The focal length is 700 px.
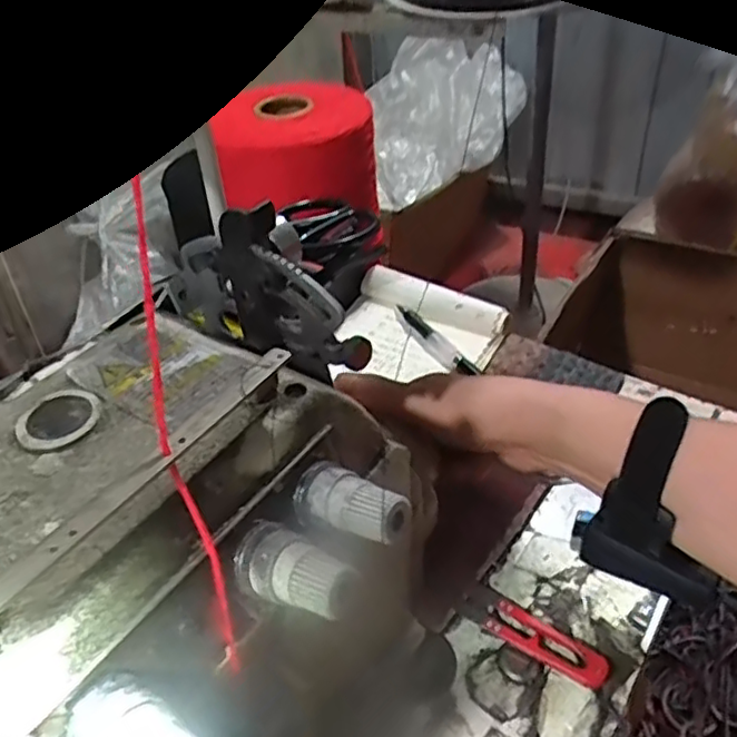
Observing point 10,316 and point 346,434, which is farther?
point 10,316

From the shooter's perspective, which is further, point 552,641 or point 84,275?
point 84,275

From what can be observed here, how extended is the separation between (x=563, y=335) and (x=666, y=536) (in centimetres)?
73.2

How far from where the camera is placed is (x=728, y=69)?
1381 mm

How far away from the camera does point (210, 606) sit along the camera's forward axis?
233 millimetres

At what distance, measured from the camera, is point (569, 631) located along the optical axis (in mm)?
411

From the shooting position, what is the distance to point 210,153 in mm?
605

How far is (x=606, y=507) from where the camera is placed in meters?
0.357

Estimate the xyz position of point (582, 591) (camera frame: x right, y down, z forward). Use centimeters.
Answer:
(13.2, 13.7, 43.0)

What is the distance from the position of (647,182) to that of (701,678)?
4.724ft

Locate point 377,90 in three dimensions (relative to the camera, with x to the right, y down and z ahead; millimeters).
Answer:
(25, -722, 1821)

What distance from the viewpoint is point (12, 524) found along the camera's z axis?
23.0 centimetres

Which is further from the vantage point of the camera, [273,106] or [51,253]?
[51,253]

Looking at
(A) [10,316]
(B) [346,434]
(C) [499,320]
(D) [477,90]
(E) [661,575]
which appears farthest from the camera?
(D) [477,90]

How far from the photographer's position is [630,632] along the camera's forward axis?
0.408 m

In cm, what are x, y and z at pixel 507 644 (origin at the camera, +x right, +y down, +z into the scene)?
(8.0, 15.8, 40.2)

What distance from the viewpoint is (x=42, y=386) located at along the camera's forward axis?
281mm

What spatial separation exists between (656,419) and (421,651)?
0.614 ft

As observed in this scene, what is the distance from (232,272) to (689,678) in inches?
36.19

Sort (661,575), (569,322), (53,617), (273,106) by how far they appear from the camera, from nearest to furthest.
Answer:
(53,617) → (661,575) → (273,106) → (569,322)

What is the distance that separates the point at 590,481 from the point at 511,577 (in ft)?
0.370

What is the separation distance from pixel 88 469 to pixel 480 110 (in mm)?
1689

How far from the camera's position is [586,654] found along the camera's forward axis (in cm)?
39.3
